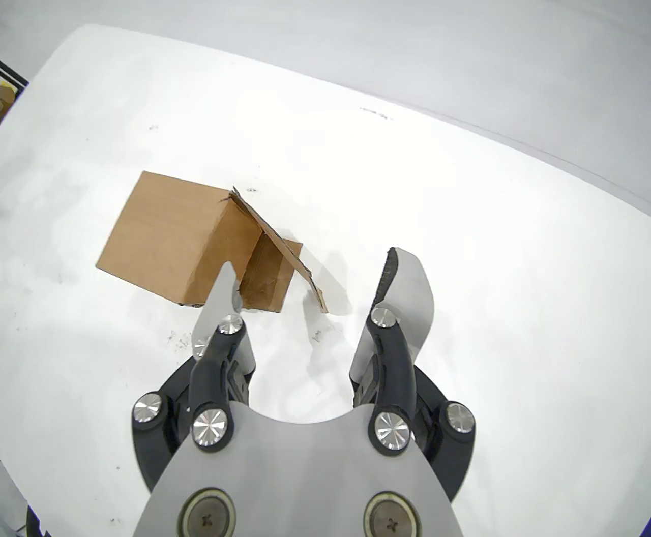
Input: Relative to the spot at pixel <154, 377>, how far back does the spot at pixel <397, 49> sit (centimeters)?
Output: 85 cm
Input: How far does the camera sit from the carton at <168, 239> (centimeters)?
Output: 17 cm
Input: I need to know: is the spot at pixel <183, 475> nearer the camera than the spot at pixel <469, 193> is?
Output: yes
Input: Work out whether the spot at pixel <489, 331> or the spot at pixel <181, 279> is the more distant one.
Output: the spot at pixel <489, 331>
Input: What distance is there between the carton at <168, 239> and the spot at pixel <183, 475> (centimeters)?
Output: 15 cm
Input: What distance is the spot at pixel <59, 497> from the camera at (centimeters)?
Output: 23 cm
